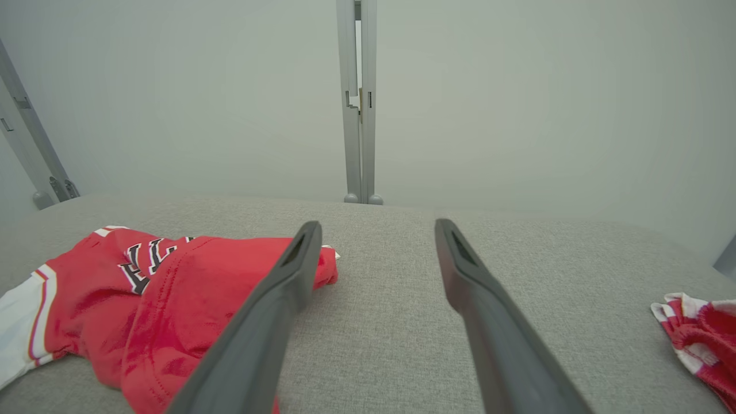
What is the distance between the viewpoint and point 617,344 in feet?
0.757

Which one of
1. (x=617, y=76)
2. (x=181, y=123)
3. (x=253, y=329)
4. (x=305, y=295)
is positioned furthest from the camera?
(x=181, y=123)

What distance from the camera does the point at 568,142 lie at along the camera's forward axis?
0.625m

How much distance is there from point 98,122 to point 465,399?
1.101 metres

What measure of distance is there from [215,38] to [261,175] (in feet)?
1.114

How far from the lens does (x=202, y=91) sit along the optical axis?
69.9 centimetres

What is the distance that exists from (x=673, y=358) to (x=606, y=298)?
0.068 meters

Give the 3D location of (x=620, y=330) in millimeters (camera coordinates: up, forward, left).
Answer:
(-112, 244, -226)

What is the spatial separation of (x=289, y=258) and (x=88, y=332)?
9.07 inches

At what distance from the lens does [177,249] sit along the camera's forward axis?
234 millimetres

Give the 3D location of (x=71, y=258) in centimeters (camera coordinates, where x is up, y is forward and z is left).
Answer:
(-6.0, 30.8, 33.8)

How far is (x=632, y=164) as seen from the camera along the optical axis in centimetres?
62.4

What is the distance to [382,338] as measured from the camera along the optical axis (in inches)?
9.24

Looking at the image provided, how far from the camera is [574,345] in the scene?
0.756 feet

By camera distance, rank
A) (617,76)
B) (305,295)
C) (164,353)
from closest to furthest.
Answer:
(305,295) → (164,353) → (617,76)

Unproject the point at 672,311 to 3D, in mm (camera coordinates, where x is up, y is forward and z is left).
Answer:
(-100, 250, -285)

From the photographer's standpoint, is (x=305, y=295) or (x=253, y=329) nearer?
(x=253, y=329)

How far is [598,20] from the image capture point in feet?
1.688

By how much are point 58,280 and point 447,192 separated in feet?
2.297

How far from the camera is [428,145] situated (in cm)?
67.9

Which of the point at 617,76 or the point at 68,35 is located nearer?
the point at 617,76

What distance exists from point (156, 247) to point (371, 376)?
0.726 feet

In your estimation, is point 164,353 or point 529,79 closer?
point 164,353
